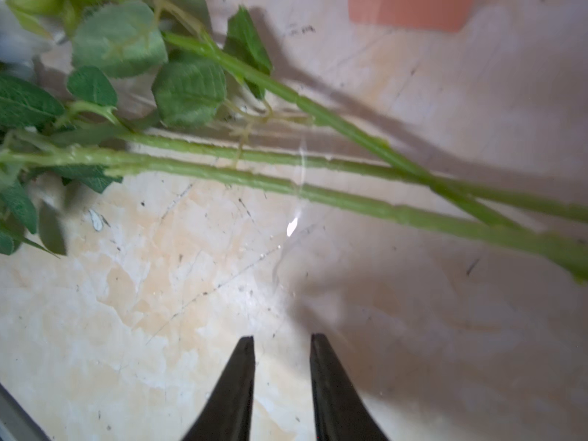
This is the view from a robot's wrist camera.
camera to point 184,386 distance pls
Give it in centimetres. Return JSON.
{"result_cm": 14.1}
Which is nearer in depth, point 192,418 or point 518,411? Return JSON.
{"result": "point 518,411"}
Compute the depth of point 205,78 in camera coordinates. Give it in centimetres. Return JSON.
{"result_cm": 11.4}
